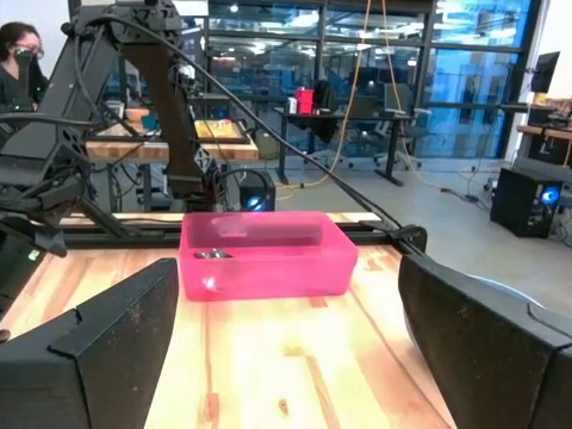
[INFO] end effector advance needed to reach the pink bin at column 237, row 260: 0.366 m
[INFO] the pink bin at column 237, row 260 side relative to gripper (left/right): left
